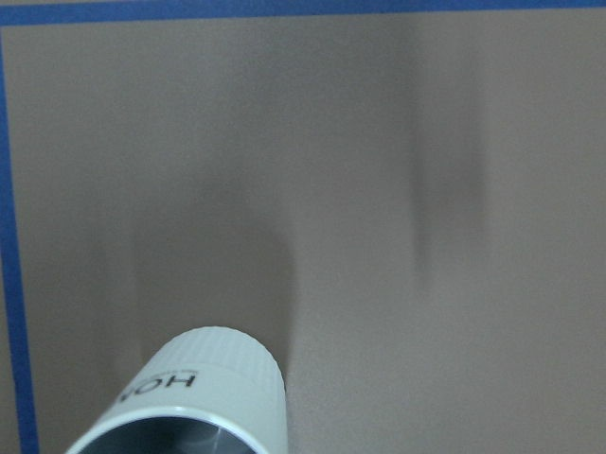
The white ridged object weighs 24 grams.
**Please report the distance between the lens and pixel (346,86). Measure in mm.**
228mm.

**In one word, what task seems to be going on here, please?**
Grasping

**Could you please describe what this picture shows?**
A white, ridged cup-like object with dark lettering sits near the lower left of a plain grey surface edged with blue strips along the top and left.

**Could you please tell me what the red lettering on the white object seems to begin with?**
The lettering is dark, not red; it seems to begin with "HO".

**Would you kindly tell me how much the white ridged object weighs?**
24 grams

